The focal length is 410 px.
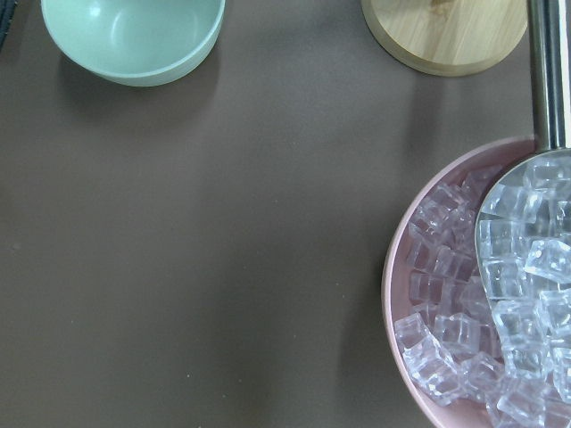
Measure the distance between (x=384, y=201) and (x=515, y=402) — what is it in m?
0.166

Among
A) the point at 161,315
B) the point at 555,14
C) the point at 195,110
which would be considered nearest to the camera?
the point at 555,14

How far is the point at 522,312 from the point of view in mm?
248

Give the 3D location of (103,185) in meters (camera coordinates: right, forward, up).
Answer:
(-0.152, 0.341, 0.022)

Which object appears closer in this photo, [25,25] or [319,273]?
[319,273]

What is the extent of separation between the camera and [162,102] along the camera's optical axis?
0.352m

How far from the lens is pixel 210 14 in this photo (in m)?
0.334

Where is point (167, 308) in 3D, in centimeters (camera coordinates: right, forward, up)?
(-9.5, 32.9, -7.6)

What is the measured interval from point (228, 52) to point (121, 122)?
11.0cm

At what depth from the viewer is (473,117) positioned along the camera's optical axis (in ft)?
1.168

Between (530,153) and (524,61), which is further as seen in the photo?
(524,61)

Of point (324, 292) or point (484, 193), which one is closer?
point (484, 193)

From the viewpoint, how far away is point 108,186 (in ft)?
1.118

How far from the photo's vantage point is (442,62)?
0.350 m

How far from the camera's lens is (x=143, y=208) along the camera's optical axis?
0.339m

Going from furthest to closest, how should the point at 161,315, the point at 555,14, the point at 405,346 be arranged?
the point at 161,315 > the point at 405,346 > the point at 555,14

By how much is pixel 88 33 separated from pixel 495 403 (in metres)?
0.403

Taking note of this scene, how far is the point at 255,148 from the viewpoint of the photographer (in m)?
0.348

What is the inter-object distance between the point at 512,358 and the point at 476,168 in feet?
0.393

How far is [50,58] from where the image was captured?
14.00 inches

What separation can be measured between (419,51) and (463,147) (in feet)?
0.296

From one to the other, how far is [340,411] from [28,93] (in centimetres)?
36.7

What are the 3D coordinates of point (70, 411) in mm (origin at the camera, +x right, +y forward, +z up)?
(-166, 317, -153)
